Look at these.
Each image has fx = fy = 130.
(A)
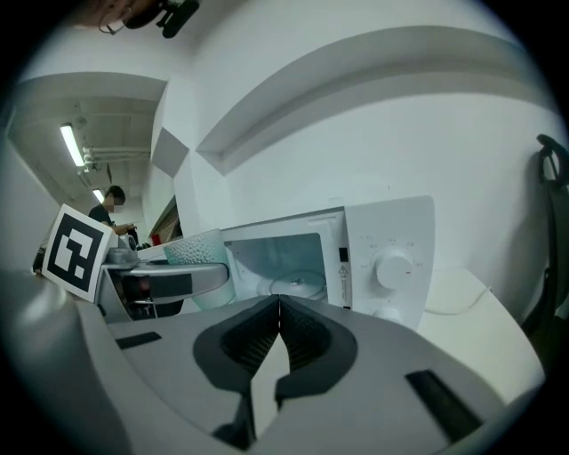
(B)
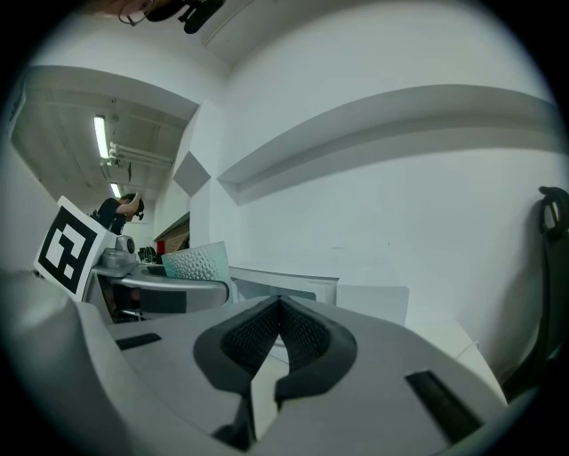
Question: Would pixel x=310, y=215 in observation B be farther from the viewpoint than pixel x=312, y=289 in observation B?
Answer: Yes

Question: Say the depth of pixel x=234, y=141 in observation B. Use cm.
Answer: 61.7 centimetres

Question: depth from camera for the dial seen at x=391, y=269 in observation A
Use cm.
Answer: 11.2 centimetres

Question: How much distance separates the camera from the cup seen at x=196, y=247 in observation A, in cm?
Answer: 13.3 centimetres

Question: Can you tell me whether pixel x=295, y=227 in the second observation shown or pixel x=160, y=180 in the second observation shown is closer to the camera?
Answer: Pixel x=295, y=227 in the second observation shown

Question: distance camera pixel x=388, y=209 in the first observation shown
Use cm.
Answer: 11.2 centimetres

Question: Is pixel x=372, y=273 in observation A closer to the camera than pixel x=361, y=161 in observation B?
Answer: Yes

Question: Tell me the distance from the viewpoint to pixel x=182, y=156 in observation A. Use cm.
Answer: 61.6 centimetres

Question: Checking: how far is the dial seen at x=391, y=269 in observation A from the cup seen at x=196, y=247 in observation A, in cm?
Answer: 20.8 centimetres

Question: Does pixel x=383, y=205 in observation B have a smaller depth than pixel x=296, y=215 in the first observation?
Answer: No

